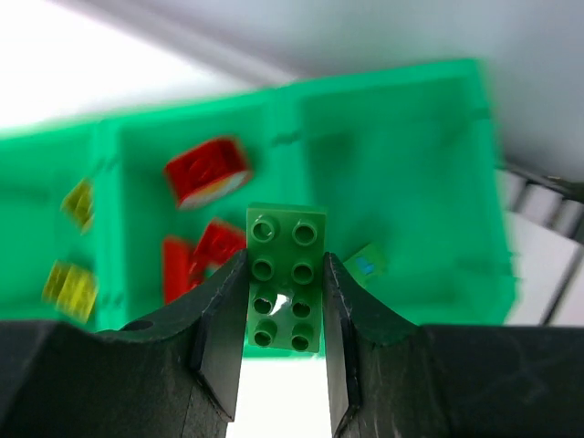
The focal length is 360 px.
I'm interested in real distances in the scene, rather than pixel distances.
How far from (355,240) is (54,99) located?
1.011 ft

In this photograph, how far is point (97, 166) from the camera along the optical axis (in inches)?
9.18

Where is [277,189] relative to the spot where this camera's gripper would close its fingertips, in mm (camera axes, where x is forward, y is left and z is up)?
(66, 8, 35)

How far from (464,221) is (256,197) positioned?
15.7 centimetres

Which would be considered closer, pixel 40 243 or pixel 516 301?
pixel 516 301

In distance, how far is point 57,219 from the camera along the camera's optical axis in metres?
0.317

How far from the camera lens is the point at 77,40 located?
338 millimetres

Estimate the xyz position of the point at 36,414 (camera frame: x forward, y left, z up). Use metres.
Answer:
(0.034, 0.025, -0.019)

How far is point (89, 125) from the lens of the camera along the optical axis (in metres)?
0.238

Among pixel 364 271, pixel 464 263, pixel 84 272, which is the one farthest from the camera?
pixel 84 272

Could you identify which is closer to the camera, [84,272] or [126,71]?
[84,272]

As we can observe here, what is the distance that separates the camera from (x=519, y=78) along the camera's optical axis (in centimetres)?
20.7

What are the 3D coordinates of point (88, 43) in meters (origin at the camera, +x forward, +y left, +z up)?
(0.336, 0.201, 0.165)

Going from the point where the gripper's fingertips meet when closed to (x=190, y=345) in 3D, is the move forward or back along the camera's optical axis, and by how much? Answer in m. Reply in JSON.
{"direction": "back", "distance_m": 0.081}

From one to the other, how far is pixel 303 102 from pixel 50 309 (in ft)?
0.904

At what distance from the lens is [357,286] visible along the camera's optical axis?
106mm

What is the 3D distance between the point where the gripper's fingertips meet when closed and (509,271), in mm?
131

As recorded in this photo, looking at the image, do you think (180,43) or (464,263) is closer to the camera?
(464,263)

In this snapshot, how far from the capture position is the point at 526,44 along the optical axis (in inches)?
7.09

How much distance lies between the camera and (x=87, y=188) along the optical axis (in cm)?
29.9

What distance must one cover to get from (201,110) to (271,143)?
5.2 cm

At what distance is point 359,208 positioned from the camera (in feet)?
0.935

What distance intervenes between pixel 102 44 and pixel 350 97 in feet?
0.852

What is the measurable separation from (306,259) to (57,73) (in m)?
0.346

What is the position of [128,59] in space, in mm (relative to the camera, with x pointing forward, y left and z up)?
(329, 159, 146)

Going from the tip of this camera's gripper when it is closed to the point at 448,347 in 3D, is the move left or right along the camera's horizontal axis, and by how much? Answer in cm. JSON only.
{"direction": "right", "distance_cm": 1.9}

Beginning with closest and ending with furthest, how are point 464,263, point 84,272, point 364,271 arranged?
point 464,263, point 364,271, point 84,272
